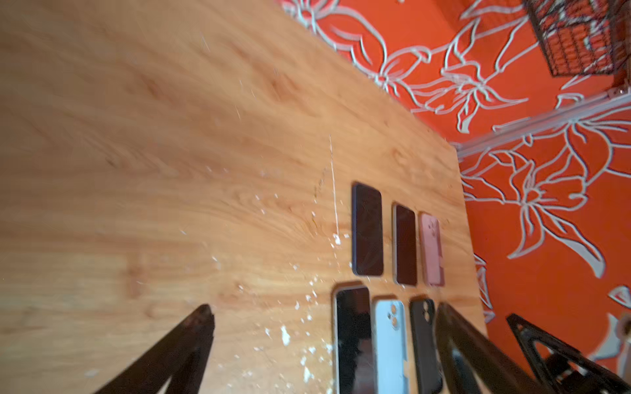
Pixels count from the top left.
Is the bare phone at <353, 329> on the left or right of the gripper as seen in the photo? Answer in a sentence.
The answer is right.
would 20cm of forward travel leave the gripper short of the bare phone at <353, 329>
No.
